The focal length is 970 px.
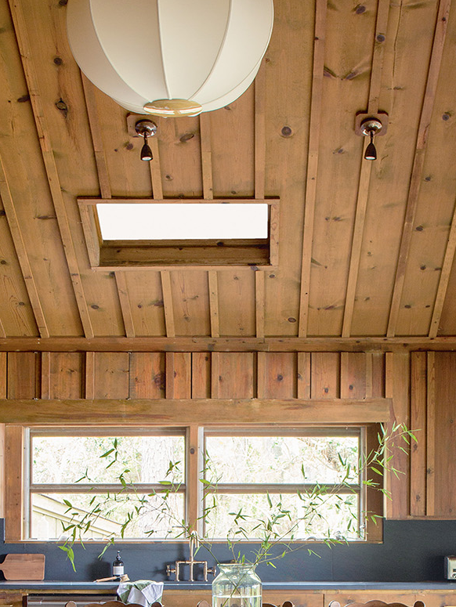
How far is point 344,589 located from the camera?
676 centimetres

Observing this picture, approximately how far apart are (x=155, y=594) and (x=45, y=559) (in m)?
1.07

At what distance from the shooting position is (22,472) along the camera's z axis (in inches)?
294

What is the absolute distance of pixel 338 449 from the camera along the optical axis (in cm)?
750

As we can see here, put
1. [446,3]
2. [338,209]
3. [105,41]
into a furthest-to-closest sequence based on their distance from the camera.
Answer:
1. [338,209]
2. [446,3]
3. [105,41]

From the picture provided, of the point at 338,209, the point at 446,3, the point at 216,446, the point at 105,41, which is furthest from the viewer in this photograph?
the point at 216,446

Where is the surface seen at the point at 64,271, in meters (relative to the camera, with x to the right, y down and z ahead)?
(-1.13, -0.22, 6.79)

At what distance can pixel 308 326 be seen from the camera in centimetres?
723

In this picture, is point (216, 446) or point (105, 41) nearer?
point (105, 41)

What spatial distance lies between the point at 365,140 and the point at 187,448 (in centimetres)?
282

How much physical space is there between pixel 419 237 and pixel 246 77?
3.63 m

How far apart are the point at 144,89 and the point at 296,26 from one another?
8.56 ft

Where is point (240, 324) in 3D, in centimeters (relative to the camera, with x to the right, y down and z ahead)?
(9, 16, 720)

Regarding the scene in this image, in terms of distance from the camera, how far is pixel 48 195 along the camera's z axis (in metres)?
6.27

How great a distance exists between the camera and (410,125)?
19.0 feet

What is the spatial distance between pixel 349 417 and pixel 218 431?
1025 millimetres

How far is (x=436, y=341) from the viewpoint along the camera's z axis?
23.7 ft

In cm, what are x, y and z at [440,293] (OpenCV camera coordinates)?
(149, -7, 682)

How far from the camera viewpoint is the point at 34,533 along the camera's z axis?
24.4ft

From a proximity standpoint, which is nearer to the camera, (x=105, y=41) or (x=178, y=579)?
(x=105, y=41)

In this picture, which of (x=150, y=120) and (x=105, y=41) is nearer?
(x=105, y=41)

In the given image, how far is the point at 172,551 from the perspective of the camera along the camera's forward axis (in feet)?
23.8

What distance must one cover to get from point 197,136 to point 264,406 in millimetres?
2300
